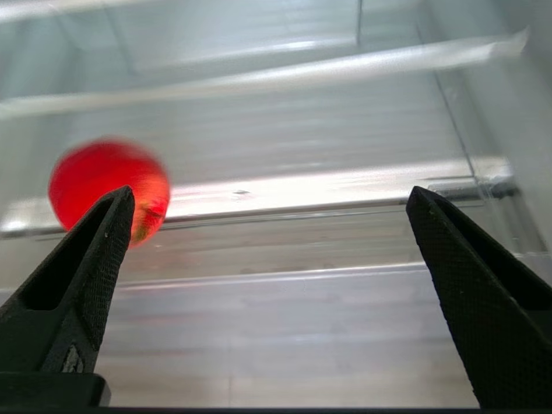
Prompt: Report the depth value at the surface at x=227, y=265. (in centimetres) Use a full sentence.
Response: The surface at x=227, y=265 lies at roughly 33.5 centimetres from the camera.

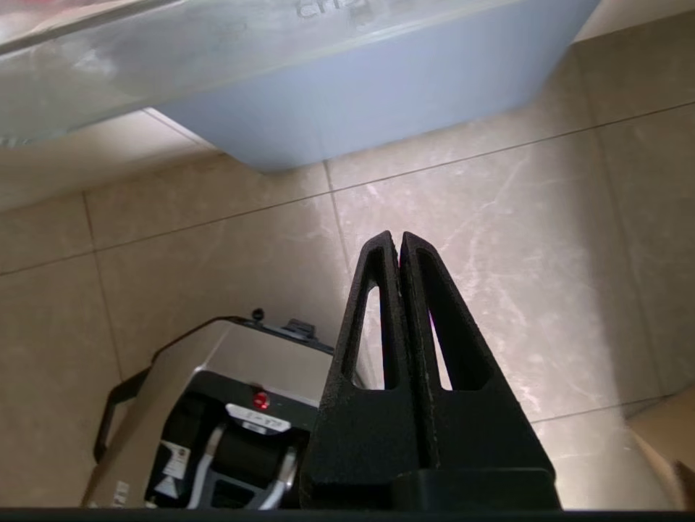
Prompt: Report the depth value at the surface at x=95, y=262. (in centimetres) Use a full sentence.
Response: The surface at x=95, y=262 lies at roughly 116.3 centimetres from the camera.

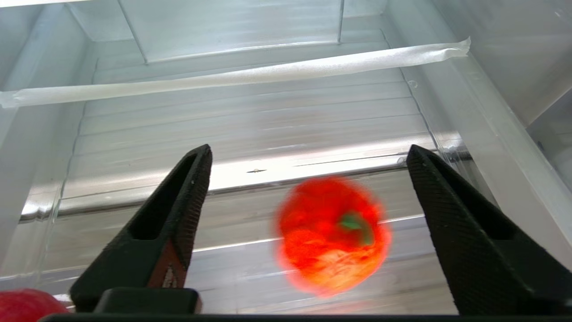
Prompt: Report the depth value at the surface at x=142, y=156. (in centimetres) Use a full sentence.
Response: The surface at x=142, y=156 lies at roughly 27.4 centimetres from the camera.

